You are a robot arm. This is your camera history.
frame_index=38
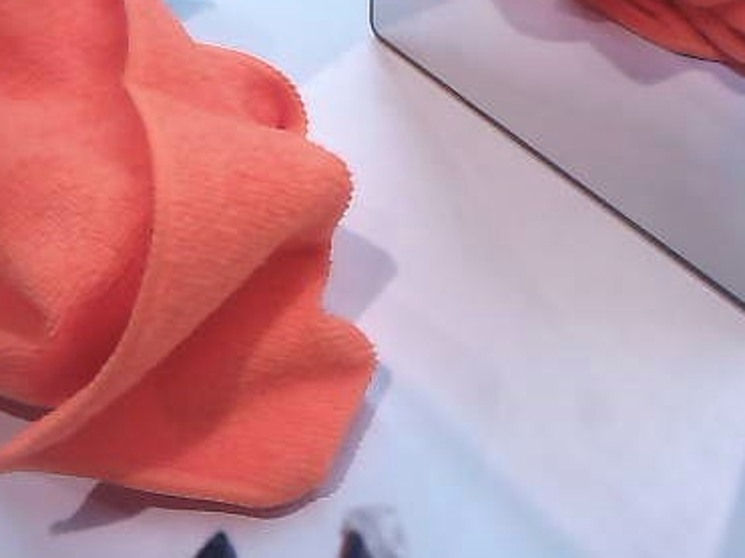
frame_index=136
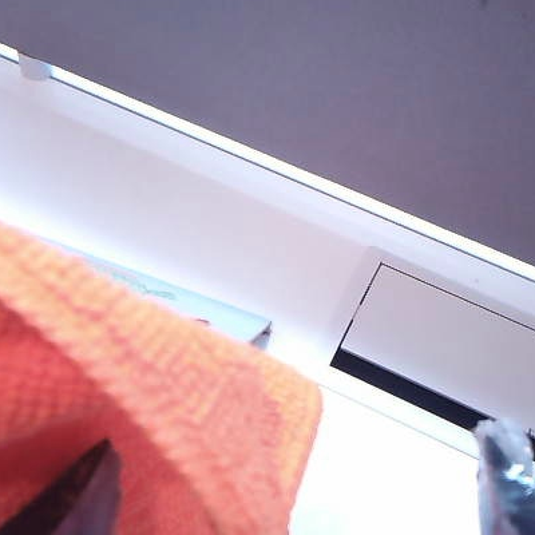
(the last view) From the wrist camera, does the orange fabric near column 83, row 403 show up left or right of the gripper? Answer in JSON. {"answer": "left"}
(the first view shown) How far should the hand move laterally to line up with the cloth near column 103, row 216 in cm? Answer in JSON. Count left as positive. {"left_cm": 6.7}
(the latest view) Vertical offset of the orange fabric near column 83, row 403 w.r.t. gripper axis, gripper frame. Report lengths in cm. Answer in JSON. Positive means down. {"down_cm": -1.2}
